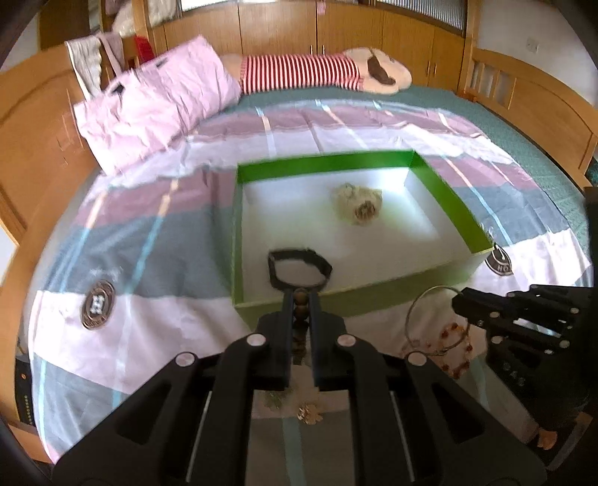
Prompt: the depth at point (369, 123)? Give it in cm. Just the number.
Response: 56

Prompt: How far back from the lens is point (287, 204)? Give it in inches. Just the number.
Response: 14

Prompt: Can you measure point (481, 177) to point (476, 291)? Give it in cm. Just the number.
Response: 42

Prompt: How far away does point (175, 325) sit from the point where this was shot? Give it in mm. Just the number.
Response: 224

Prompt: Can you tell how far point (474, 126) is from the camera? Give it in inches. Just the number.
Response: 23

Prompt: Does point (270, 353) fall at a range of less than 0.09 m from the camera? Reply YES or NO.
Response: YES

